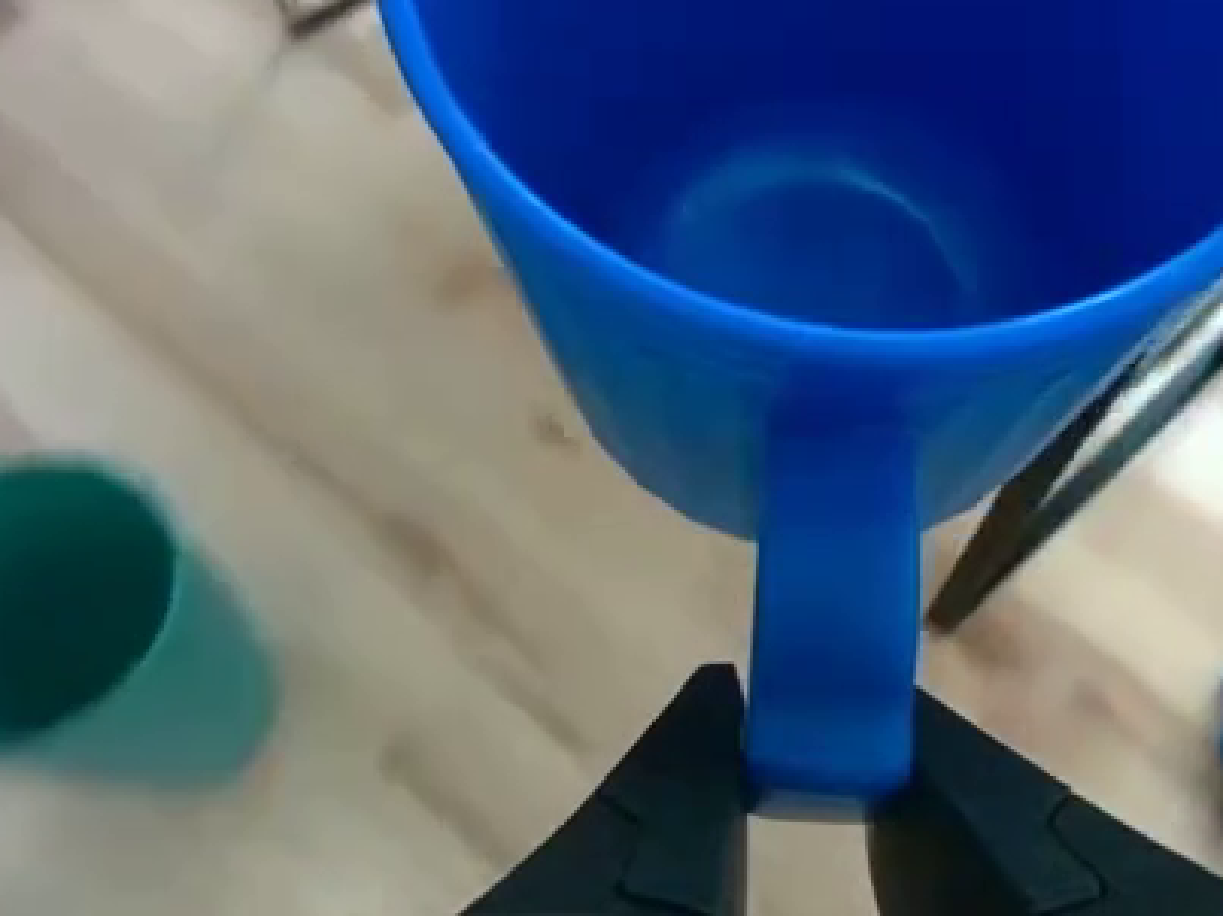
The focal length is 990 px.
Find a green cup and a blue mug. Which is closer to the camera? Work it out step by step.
Green cup: pixel (44, 647), depth ≈ 29.4 cm
Blue mug: pixel (860, 210), depth ≈ 16.6 cm
Comparison: 16.6 < 29.4
Closer to the camera: blue mug
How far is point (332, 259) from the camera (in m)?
0.408
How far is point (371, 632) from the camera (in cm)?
34.1
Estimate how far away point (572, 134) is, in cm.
13.6
